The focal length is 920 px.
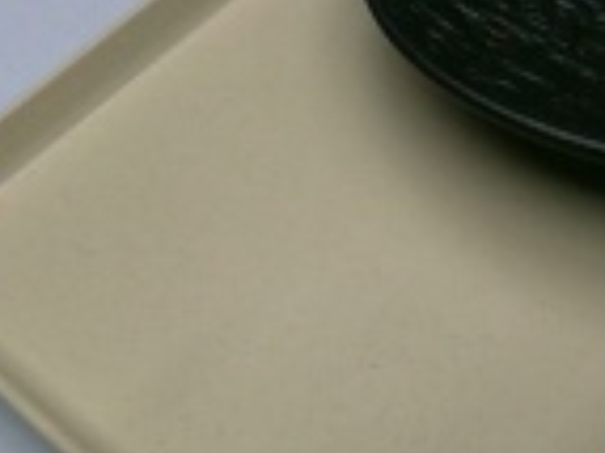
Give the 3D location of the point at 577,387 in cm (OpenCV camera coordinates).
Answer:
(4.7, 2.8, 15.9)

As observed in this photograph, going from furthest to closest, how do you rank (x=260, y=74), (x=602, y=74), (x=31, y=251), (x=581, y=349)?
1. (x=260, y=74)
2. (x=31, y=251)
3. (x=602, y=74)
4. (x=581, y=349)

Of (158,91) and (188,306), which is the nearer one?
(188,306)

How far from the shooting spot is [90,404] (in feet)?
0.58

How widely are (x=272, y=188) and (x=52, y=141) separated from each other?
2.58 inches

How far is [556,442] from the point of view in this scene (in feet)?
0.50

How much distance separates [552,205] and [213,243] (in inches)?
2.77

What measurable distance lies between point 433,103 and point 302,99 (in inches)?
1.26

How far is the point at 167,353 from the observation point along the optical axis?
7.17 inches

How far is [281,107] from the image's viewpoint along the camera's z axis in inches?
8.95

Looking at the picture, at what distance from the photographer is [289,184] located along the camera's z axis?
0.685 ft

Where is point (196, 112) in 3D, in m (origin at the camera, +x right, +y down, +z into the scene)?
(-0.027, -0.028, 0.233)

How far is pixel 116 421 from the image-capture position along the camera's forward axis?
173 millimetres

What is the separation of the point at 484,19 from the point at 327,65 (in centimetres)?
4.4

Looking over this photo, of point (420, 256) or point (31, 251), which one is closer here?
point (420, 256)

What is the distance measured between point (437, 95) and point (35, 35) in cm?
13.4

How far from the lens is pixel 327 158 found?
0.21 metres

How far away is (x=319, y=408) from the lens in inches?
6.54

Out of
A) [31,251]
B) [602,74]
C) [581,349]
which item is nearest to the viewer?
[581,349]

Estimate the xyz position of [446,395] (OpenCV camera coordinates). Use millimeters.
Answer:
(25, 30, 163)

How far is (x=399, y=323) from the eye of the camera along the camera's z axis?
0.577ft

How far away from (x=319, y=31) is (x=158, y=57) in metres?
0.04

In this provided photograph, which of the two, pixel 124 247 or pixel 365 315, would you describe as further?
pixel 124 247
